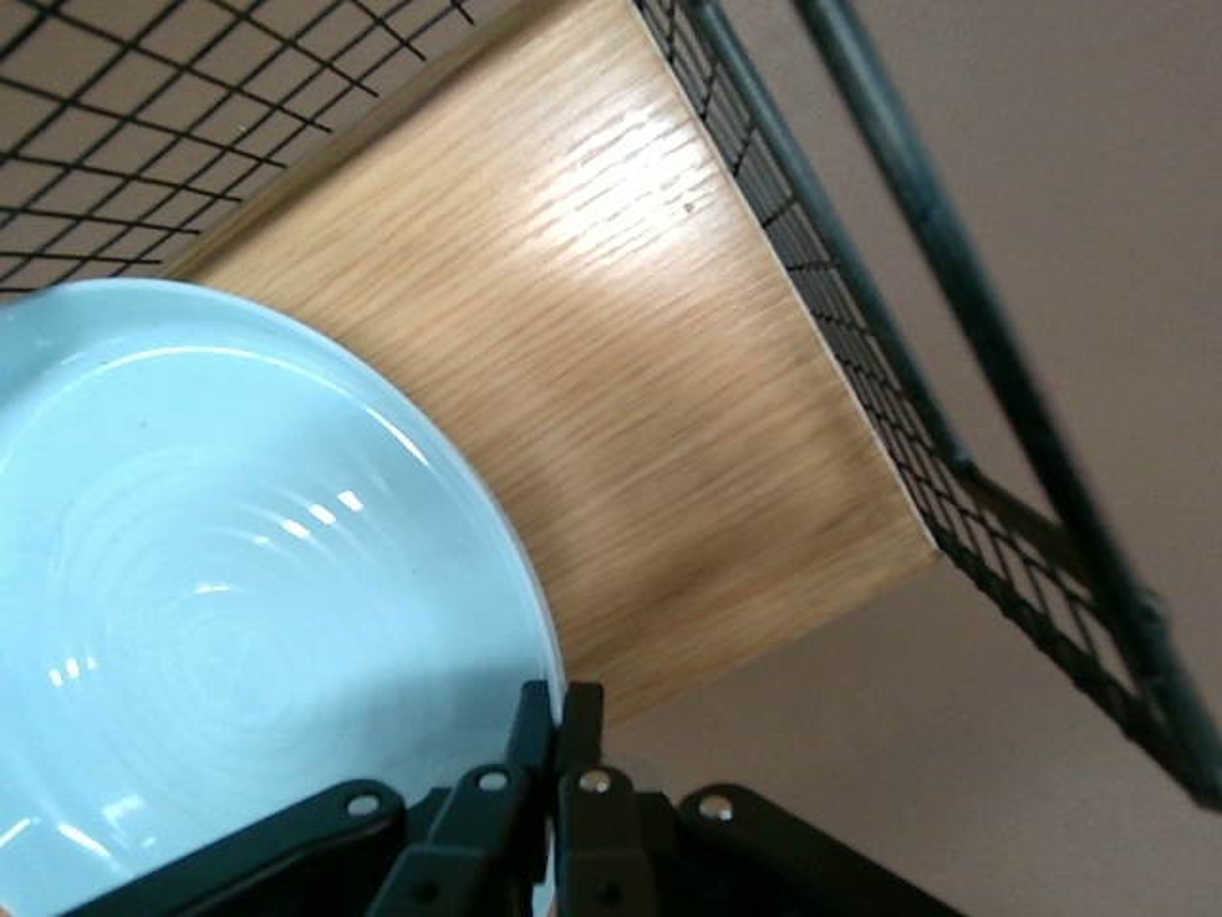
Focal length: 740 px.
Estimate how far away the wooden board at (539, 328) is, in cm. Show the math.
Real size ≈ 14.9 cm
Edges: (379, 109), (771, 646)
Size in pixels = √((771 - 379)² + (646 - 109)²) = 665 px
Depth = focal length × real size / size in pixels = 740 × 14.9 / 665 = 16.6 cm
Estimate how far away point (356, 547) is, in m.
0.163
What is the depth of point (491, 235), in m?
0.159
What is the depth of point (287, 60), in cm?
30.6
